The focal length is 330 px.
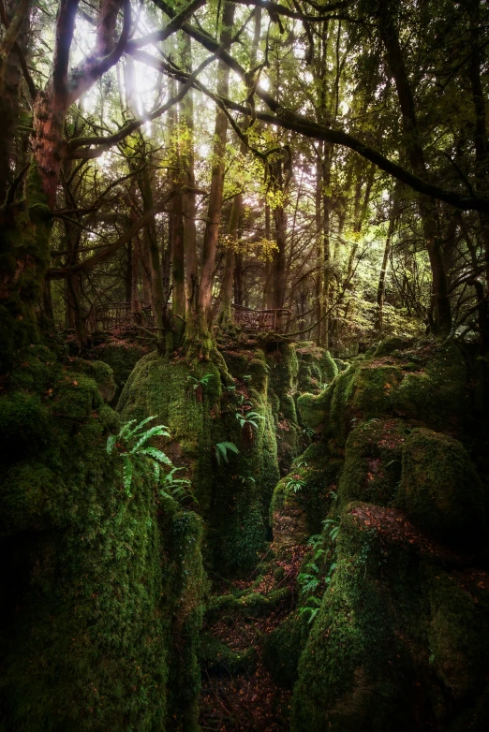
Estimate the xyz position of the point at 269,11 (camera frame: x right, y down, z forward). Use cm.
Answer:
(31, -448, 418)

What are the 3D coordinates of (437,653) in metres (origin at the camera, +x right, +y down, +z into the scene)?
(1.70, 2.54, 2.91)

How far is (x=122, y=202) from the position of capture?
12.1 metres

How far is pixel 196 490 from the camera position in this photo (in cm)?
680

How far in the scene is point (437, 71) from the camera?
153 inches

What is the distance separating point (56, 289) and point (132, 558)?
54.3 feet

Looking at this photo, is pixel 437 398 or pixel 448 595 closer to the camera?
pixel 448 595

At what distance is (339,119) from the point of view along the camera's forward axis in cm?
557

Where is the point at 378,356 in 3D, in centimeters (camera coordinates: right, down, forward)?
(282, -21, 693)

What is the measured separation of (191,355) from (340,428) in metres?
3.71

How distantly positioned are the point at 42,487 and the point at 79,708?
4.11 ft

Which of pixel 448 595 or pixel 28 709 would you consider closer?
pixel 28 709

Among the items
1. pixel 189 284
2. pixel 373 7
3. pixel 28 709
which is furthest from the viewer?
pixel 189 284

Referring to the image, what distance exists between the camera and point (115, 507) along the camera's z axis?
2.63m

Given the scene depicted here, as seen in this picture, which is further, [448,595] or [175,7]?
[175,7]

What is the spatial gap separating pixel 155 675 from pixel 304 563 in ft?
10.6

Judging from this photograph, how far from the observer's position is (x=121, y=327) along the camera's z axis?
12.8m

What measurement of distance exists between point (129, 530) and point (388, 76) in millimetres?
7307

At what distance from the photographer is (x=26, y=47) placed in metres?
6.57

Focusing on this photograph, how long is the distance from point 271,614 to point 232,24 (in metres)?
11.8

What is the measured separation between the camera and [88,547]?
7.64ft

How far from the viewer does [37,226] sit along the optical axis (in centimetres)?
321

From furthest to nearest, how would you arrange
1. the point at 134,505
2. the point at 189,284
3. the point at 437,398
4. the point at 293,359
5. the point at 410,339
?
the point at 293,359, the point at 189,284, the point at 410,339, the point at 437,398, the point at 134,505
